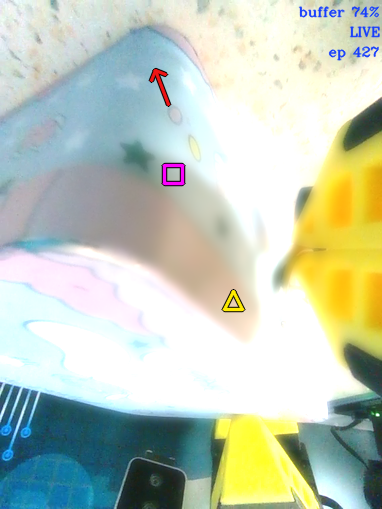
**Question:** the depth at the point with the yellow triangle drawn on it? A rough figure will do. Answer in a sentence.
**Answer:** Measured from the camera, the point with the yellow triangle drawn on it is 0.06 metres away.

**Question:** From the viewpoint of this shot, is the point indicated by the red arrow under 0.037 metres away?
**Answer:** No

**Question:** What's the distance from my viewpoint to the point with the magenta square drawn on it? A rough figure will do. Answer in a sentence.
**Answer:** The distance from the camera to the point with the magenta square drawn on it is 0.06 metres.

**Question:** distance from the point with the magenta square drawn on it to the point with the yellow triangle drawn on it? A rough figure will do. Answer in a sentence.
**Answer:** Straight-line distance, the point with the magenta square drawn on it to the point with the yellow triangle drawn on it: 0.03 metres.

